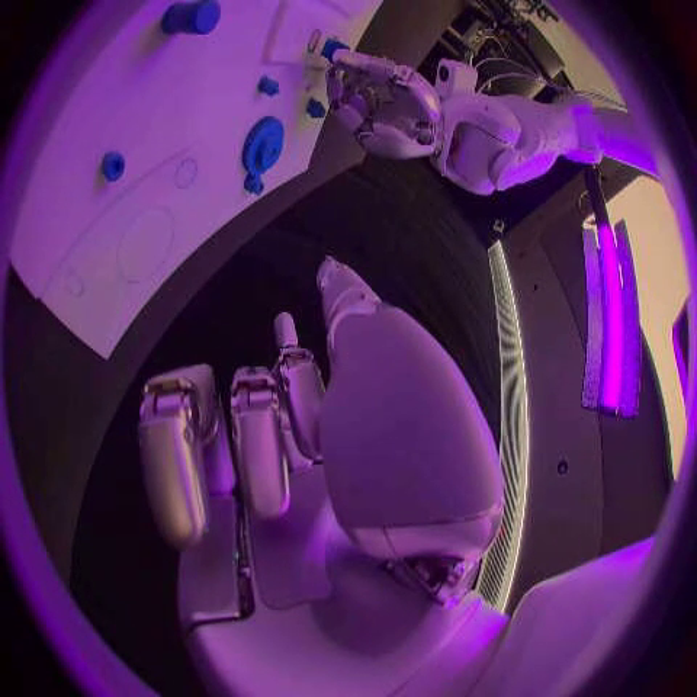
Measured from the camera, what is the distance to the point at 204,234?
0.609ft

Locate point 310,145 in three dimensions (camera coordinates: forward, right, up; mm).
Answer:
(265, -58, 281)

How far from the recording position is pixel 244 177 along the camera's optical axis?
0.619 ft

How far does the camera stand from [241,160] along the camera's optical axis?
0.539ft

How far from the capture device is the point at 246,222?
0.273 metres

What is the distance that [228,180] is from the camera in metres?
0.168

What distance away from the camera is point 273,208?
32.3cm

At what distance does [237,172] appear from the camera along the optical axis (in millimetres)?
171

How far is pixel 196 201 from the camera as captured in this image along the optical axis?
0.470ft

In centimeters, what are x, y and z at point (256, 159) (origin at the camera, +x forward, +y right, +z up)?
(17.0, -10.0, 17.5)

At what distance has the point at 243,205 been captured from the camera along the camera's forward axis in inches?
8.81
